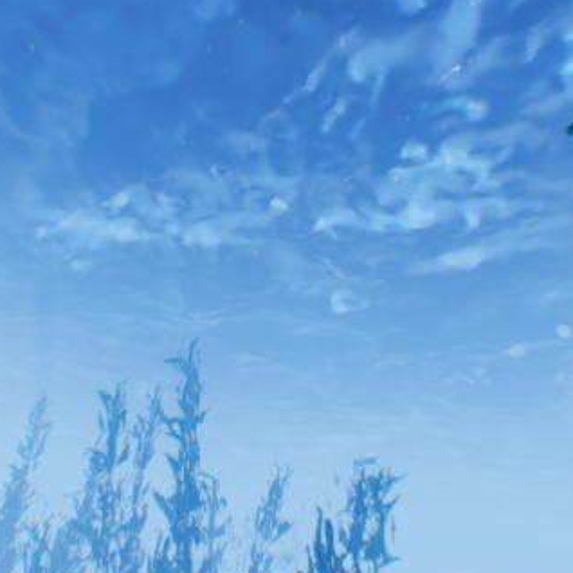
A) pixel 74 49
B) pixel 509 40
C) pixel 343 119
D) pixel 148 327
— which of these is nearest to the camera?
pixel 509 40

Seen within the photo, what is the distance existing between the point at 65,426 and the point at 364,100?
136 ft

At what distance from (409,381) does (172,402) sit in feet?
50.5

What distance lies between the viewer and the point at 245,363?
29.3 m

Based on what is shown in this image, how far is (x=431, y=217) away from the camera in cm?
1653

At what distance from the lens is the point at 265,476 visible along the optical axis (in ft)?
192

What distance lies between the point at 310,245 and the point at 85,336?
14300 mm

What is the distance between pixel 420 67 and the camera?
11528 millimetres

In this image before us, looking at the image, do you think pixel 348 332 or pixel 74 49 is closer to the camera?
pixel 74 49

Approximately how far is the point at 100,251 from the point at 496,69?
14.0 metres

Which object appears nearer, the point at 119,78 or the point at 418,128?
the point at 119,78

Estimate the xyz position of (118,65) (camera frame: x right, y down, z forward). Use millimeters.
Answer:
(-3729, -4873, 11890)

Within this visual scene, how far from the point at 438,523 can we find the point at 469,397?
51.4m

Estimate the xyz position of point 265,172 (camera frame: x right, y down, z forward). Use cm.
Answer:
(-58, -311, 1509)

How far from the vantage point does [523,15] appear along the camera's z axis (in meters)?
10.3

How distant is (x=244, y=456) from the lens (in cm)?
5065

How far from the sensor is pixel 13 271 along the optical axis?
857 inches

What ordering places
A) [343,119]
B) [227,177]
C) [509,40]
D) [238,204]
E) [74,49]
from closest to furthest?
[509,40]
[74,49]
[343,119]
[227,177]
[238,204]

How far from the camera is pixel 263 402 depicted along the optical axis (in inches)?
1392

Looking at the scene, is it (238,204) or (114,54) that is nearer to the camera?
(114,54)

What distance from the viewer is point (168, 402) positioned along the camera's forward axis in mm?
37272

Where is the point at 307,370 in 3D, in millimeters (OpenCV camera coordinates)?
(909, 3870, 29454)

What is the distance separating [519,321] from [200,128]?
14723 millimetres
